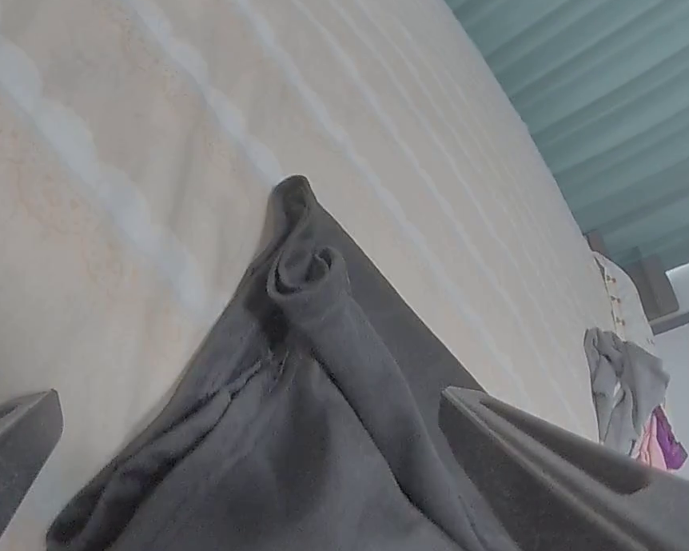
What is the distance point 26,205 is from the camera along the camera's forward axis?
0.311 feet

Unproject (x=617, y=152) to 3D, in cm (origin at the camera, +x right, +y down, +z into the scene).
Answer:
(111.6, -44.0, 151.6)

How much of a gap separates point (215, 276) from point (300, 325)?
0.038 m

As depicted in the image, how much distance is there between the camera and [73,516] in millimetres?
88

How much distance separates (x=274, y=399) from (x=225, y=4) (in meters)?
0.209

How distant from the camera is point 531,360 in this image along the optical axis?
423 mm

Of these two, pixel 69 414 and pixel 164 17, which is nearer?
pixel 69 414

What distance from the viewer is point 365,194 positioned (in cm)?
25.3

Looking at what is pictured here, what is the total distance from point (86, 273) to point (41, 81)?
2.71 inches

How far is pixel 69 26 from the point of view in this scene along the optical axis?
11.5 centimetres

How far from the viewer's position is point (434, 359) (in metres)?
0.235

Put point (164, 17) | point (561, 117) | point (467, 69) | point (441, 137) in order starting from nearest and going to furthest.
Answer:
point (164, 17), point (441, 137), point (467, 69), point (561, 117)

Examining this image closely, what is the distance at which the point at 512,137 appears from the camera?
81.0 centimetres

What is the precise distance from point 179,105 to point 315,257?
0.086 meters

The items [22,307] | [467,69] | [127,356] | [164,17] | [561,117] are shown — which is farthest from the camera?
[561,117]

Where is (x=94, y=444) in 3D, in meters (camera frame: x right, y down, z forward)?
(-0.065, 0.049, 0.098)

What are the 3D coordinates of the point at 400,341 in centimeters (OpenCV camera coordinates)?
(2.9, 3.4, 21.8)

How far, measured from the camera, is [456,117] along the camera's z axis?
0.500 meters

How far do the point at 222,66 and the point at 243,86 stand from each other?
15mm

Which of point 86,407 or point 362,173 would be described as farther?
point 362,173

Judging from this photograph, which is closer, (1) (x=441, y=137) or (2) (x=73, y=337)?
(2) (x=73, y=337)

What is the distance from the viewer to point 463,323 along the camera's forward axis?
30.8 cm

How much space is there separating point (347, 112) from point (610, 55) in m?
1.549
